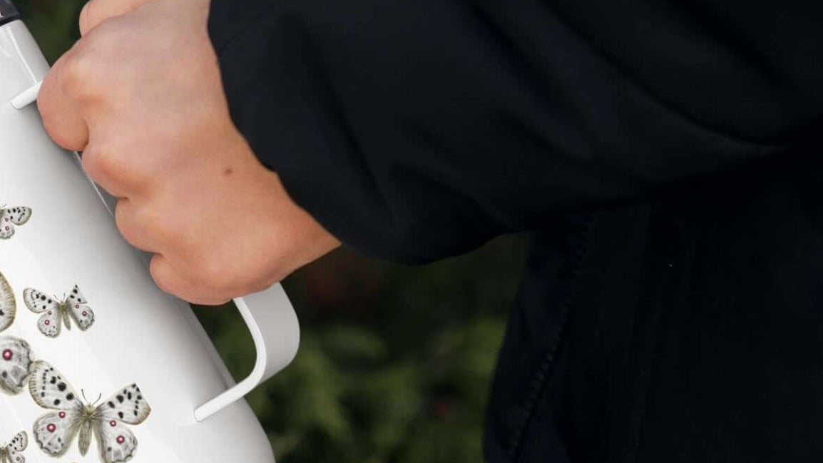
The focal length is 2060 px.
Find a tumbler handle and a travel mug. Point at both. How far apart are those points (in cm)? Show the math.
Tumbler handle: pixel (254, 314), depth: about 58.1 cm
Travel mug: pixel (60, 429), depth: about 57.0 cm
Offset across the image: about 6.3 cm
Depth offset = 58.1 - 57.0 = 1.1 cm
Total distance = sqrt(offset across the image^2 + depth offset^2) = sqrt(6.3^2 + 1.1^2) = 6.4 cm
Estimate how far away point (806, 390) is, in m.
0.51
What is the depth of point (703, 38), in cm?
46.9
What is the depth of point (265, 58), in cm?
50.7
